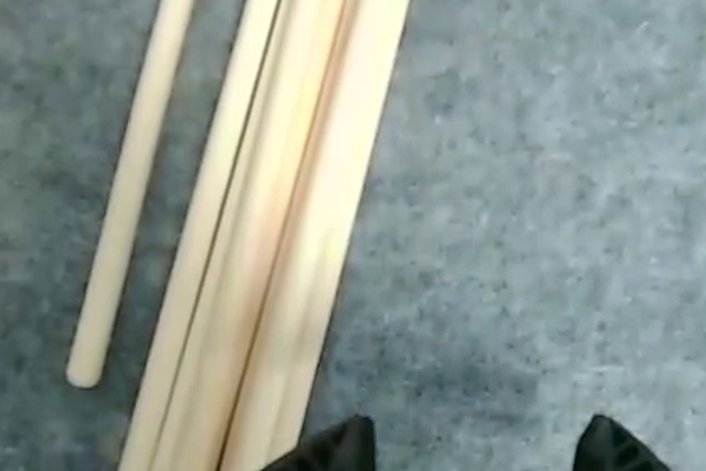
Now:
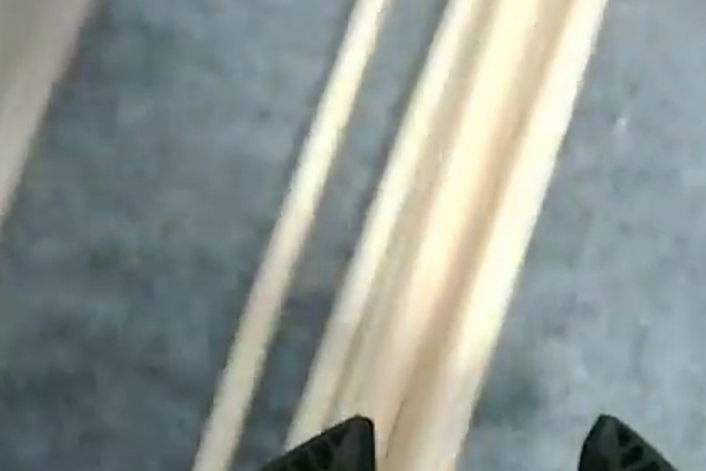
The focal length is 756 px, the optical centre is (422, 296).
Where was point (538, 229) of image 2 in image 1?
[418, 11]
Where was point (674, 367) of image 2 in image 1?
[559, 134]
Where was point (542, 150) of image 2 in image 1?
out of view
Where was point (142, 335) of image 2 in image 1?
[34, 146]
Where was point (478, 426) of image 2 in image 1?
[371, 207]
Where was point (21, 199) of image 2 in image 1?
out of view
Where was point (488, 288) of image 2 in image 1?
[371, 71]
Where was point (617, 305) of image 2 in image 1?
[500, 79]
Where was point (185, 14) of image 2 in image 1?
out of view
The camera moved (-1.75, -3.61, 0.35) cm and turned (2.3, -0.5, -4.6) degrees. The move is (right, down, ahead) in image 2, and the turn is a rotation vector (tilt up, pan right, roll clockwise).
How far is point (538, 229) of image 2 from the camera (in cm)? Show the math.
Match in image 1: (418, 11)
Lens distortion: small
Without the rotation = (418, 11) rotated by (-2.3, 0.5, 4.6) degrees = (446, 46)
Shift in y = 46 - 229 = -183 px
Pixels from centre = 46 - 296 = -250 px
Depth = (focal length * move down - pixels from centre * move ahead) / shift = (756 * (-3.61) - (-250) * 0.35) / (-183) = (-2729.16 - (-87.5)) / (-183) = -2641.66 / (-183) = 14.4 cm
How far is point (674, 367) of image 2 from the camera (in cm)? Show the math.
Match in image 1: (559, 134)
Lens distortion: small
Without the rotation = (559, 134) rotated by (-2.3, 0.5, 4.6) degrees = (576, 177)
Shift in y = 177 - 367 = -190 px
Pixels from centre = 177 - 296 = -119 px
Depth = (focal length * move down - pixels from centre * move ahead) / shift = (756 * (-3.61) - (-119) * 0.35) / (-190) = (-2729.16 - (-41.65)) / (-190) = -2687.51 / (-190) = 14.1 cm
